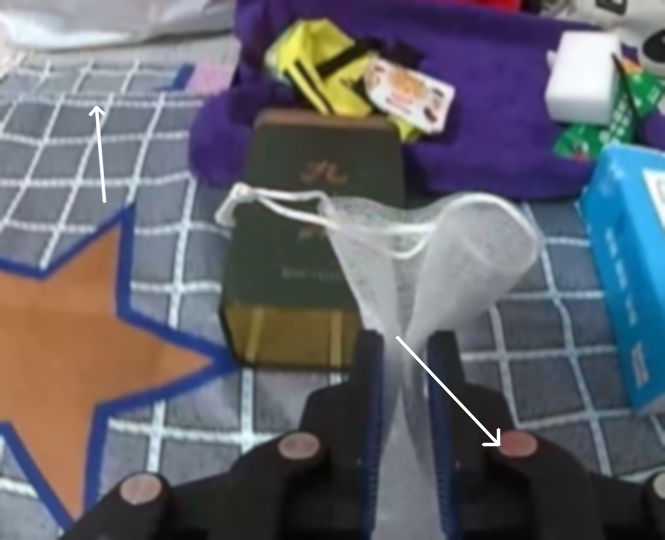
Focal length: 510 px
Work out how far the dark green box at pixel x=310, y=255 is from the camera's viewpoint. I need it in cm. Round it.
It's about 21 cm away.

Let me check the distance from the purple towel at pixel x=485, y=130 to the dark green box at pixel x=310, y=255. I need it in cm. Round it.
Around 21 cm, point to point.

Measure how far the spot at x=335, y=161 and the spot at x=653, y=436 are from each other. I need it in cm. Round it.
About 22 cm.

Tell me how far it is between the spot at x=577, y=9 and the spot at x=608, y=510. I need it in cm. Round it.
They're about 49 cm apart.

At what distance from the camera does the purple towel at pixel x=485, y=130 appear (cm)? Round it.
Depth: 35 cm.

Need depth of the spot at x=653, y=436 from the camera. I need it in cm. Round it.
Close to 22 cm.

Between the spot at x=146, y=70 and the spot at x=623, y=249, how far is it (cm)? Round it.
It comes to 37 cm.

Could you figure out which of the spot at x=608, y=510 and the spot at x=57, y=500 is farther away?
It's the spot at x=57, y=500.

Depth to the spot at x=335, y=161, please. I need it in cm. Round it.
Roughly 24 cm from the viewpoint.

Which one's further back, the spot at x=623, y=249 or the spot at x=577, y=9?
Farther: the spot at x=577, y=9

